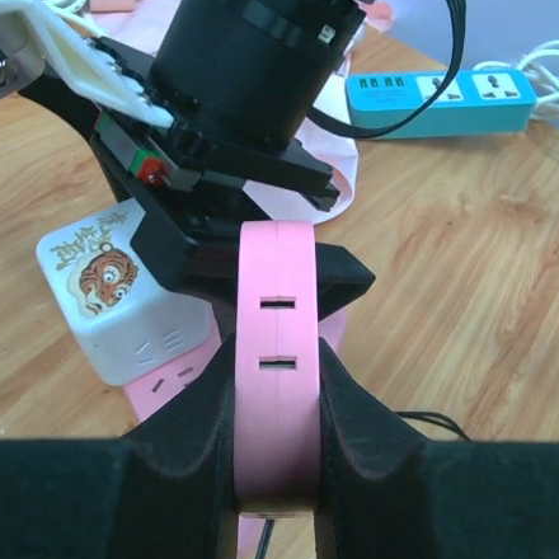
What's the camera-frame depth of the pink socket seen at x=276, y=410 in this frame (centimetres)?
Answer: 10.1 centimetres.
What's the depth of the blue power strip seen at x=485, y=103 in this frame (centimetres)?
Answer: 45.4 centimetres.
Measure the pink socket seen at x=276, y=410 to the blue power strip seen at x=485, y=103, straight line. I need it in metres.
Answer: 0.426 metres.
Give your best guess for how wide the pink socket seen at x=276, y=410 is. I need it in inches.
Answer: 0.6 inches.
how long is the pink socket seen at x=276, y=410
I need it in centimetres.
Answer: 5.9 centimetres.
